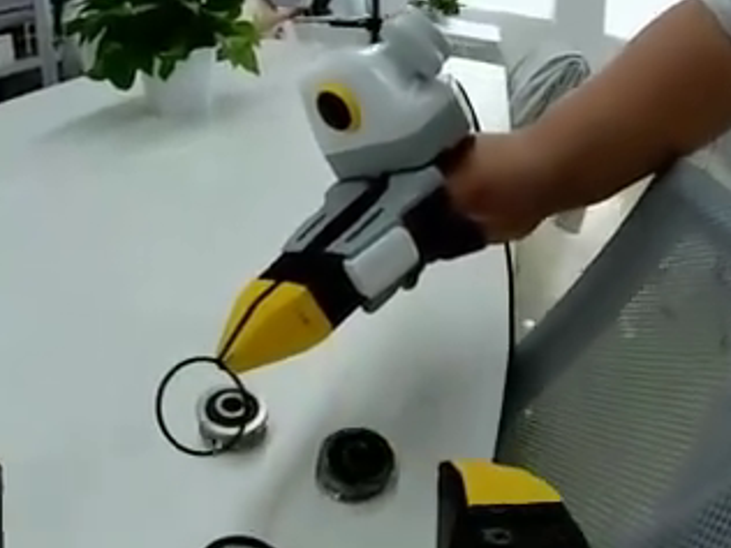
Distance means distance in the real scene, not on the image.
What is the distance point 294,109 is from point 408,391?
0.706 meters

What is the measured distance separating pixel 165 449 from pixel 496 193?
235 mm

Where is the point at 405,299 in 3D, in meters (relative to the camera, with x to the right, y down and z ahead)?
(0.035, 0.021, 0.414)

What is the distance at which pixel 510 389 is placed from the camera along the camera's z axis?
1.224 ft

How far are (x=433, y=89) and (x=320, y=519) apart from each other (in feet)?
0.746

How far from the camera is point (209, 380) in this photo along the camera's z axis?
0.311 meters

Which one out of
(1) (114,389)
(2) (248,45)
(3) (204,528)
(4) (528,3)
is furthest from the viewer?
(4) (528,3)

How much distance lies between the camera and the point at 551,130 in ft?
0.879

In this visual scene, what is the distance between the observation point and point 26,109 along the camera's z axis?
34.56 inches

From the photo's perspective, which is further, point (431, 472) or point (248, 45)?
point (248, 45)

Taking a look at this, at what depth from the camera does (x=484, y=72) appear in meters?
1.459

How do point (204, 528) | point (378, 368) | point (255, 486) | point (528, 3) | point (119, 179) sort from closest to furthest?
point (204, 528) < point (255, 486) < point (378, 368) < point (119, 179) < point (528, 3)

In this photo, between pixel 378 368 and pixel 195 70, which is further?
pixel 195 70

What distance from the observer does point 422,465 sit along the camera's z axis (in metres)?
0.277

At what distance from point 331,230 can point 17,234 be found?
39.5cm

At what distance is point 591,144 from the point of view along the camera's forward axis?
0.261m

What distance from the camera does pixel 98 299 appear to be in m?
0.362

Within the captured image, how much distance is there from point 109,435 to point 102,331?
0.104m

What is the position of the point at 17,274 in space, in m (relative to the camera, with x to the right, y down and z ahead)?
(-0.319, 0.004, 0.373)

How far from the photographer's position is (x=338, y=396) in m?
0.315

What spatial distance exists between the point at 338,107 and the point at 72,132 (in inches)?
28.19

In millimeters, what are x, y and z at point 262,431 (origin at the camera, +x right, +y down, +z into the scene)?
(-58, 95, 279)
